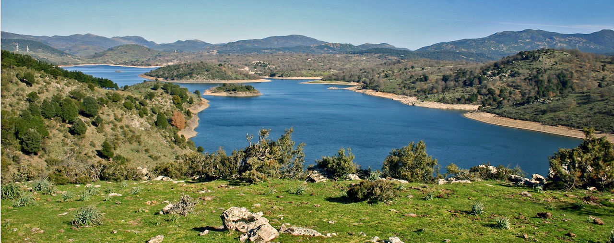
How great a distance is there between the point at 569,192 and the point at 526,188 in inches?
76.2

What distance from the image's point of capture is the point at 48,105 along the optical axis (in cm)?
4228

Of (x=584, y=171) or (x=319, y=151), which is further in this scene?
(x=319, y=151)

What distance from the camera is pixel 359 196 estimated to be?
16266mm

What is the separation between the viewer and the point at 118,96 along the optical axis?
184 feet

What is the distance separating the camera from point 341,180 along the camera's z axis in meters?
22.9

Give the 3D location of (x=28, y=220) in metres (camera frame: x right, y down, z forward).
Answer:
(-8.98, 3.19, 12.53)

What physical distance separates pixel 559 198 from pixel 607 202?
1688 mm

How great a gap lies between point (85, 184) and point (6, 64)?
1504 inches

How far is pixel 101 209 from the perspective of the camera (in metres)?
14.5

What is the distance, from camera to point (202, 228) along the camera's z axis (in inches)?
488

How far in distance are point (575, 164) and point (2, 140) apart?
44.8 m

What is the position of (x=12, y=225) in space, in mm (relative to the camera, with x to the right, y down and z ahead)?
(-8981, 3184, 11859)

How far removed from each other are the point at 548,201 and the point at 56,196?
2079cm

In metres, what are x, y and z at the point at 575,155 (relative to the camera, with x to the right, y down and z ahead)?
(14.49, 1.85, 20.98)

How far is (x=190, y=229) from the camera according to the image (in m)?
12.3

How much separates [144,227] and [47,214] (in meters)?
3.91

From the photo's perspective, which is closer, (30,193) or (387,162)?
(30,193)

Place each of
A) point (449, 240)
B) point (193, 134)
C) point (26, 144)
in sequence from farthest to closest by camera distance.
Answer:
point (193, 134) > point (26, 144) > point (449, 240)

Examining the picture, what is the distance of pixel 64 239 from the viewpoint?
11.0m

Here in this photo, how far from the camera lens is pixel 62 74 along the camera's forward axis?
2256 inches

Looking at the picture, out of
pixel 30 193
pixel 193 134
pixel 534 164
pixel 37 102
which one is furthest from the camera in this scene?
pixel 193 134
